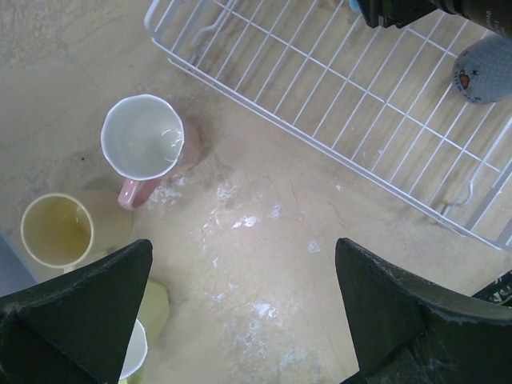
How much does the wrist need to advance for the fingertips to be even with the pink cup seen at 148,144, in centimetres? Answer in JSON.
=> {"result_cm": 22.7}
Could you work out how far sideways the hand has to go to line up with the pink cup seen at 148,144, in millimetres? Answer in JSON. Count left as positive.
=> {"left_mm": 129}
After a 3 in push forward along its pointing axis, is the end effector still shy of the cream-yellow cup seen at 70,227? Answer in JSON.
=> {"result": true}
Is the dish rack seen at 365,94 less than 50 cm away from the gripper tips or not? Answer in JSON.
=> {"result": true}
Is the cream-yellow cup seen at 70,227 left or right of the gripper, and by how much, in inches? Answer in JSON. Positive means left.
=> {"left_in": 8.9}
